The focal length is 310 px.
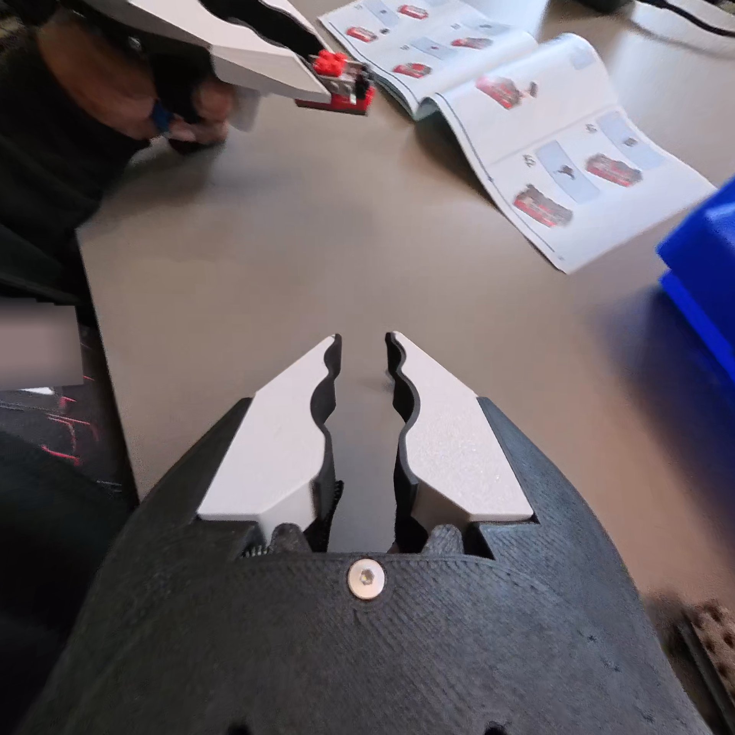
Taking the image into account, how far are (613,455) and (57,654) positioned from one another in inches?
11.17

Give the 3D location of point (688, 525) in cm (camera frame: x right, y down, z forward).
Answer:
(15.2, 7.5, 14.7)

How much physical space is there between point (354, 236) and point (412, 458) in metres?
0.191

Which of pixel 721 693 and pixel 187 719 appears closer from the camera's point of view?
pixel 187 719

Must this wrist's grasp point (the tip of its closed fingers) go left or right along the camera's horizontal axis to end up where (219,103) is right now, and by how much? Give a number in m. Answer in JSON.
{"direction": "left", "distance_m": 0.090}

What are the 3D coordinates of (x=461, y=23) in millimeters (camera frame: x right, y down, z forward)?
(91, -331, 296)

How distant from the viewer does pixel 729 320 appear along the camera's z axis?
0.142 meters

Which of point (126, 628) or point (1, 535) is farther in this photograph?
point (1, 535)

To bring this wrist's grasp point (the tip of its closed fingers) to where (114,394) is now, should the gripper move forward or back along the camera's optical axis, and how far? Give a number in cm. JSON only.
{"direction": "forward", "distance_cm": 4.6}

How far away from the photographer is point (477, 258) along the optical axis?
209 millimetres

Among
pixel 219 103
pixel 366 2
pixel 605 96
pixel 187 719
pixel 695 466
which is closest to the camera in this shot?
pixel 187 719

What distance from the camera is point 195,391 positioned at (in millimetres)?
194

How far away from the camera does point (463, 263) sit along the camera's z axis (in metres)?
0.208

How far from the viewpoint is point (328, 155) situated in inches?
10.06

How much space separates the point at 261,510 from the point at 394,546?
4.51 inches

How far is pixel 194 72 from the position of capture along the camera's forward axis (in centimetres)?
17.8

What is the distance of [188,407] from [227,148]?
0.230 metres

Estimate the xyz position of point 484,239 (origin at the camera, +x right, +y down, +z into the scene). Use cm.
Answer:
(8.1, -8.9, 21.3)

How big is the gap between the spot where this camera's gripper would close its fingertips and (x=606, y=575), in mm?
119

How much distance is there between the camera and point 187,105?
7.55 inches

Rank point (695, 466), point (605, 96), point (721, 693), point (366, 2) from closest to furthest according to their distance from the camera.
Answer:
1. point (721, 693)
2. point (695, 466)
3. point (605, 96)
4. point (366, 2)

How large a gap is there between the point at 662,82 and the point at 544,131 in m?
0.122

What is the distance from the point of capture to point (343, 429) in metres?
0.177

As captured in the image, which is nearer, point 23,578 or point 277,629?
point 277,629

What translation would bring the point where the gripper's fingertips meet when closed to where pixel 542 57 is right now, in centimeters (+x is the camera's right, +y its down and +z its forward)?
(13.3, -21.8, 7.9)

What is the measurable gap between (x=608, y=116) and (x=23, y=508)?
0.431m

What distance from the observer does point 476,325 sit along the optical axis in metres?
0.192
